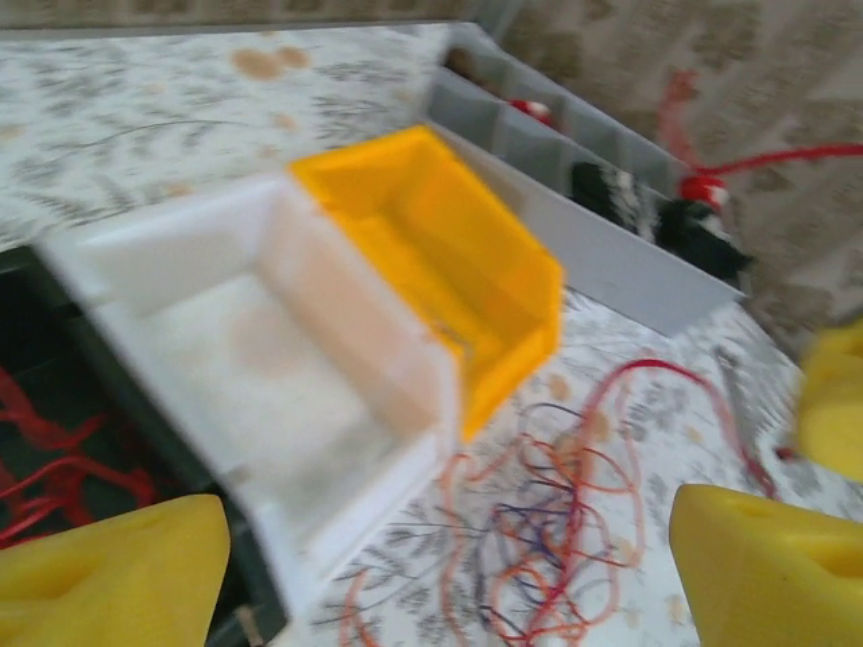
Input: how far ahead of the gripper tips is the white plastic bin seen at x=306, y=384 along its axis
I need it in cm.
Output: 19.1
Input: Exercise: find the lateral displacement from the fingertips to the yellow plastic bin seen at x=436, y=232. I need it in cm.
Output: 0.3 left
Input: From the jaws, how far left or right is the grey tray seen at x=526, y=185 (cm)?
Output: 6.2 right
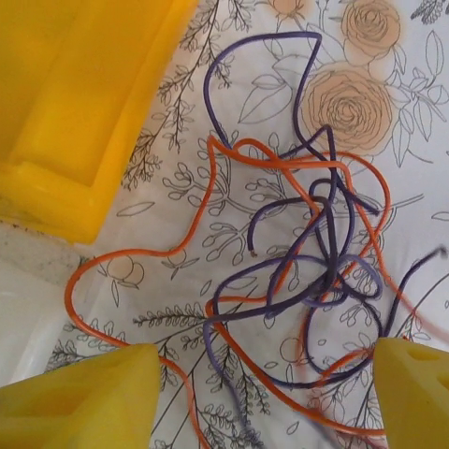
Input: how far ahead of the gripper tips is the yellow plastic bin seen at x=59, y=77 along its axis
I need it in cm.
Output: 3.0
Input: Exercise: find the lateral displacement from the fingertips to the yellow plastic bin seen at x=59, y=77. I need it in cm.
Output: 5.3 left
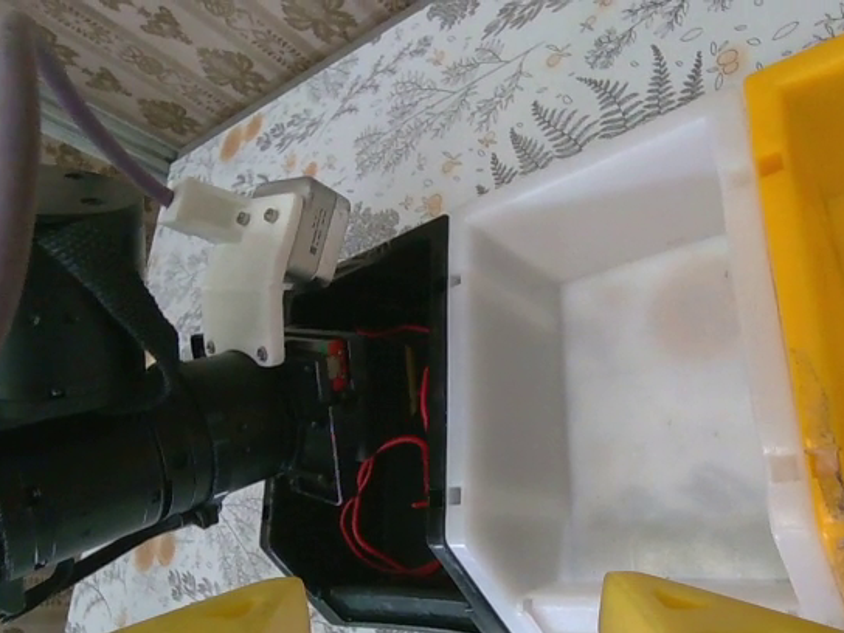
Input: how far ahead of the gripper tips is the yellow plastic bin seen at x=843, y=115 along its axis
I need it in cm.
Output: 14.7
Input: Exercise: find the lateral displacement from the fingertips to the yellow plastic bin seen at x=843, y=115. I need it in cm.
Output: 13.2 right
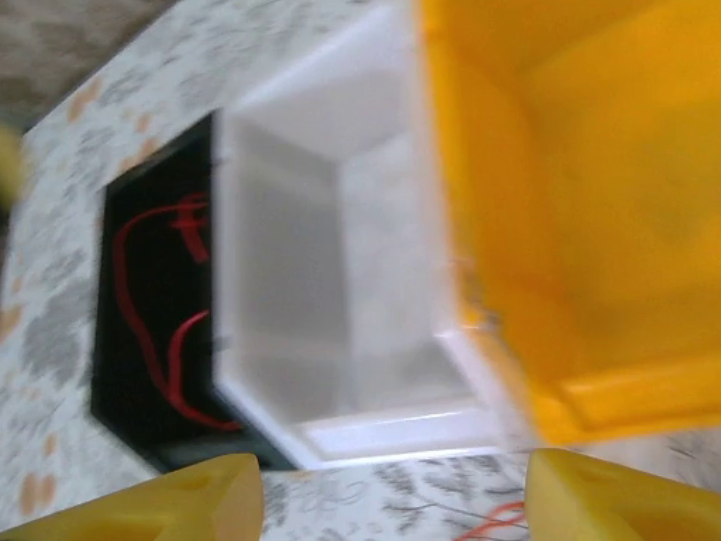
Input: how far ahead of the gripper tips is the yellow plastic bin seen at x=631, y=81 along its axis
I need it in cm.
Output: 16.8
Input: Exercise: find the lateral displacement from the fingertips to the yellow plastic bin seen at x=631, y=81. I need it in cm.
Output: 10.2 right
